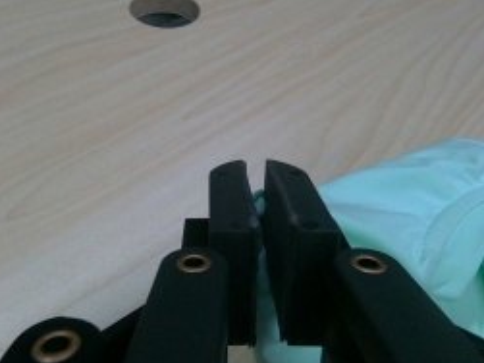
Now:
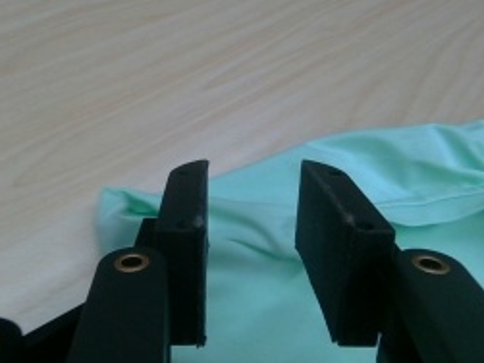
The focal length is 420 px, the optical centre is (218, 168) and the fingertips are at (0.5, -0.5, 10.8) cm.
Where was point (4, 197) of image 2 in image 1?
out of view
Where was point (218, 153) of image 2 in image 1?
[199, 180]
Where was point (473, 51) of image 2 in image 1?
[435, 72]
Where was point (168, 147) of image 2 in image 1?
[152, 176]
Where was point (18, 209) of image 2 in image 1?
[11, 241]
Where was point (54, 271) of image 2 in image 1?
[47, 298]
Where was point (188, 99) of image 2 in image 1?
[169, 129]
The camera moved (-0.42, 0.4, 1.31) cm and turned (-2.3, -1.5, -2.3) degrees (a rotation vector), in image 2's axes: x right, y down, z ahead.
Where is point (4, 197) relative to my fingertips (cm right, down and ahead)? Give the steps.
In image 1: out of view, so can't triangulate
Depth ~ 16.5 cm
Right of the camera = (x - centre x) * depth / focal length = (4 - 218) * 16.5 / 420 = -8.4 cm
Down from the camera = (y - centre y) * depth / focal length = (197 - 168) * 16.5 / 420 = 1.1 cm
Offset = (right, down, depth) - fingertips = (-8.4, 1.1, 16.5) - (0.5, -0.5, 10.8) = (-8.9, 1.6, 5.7) cm
Would the fingertips close on that exact spot? no
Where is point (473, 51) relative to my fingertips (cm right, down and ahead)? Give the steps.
In image 1: (435, 72)
Lens distortion: small
With the camera's turn undone = (435, 72) rotated by (2.3, 1.5, 2.3) degrees = (455, 62)
Disparity in x = 455 - 473 = -18 px
Pixels from centre = 455 - 218 = 237 px
Depth = (focal length * move right - pixels from centre * move ahead) / disparity = (420 * (-0.42) - 237 * 1.31) / (-18) = (-176.4 - 310.47) / (-18) = -486.87 / (-18) = 27.0 cm
Right of the camera ~ 16.6 cm
Down from the camera ~ -7.6 cm
Offset = (right, down, depth) - fingertips = (16.6, -7.6, 27.0) - (0.5, -0.5, 10.8) = (16.1, -7.1, 16.2) cm
Would the fingertips close on that exact spot? no
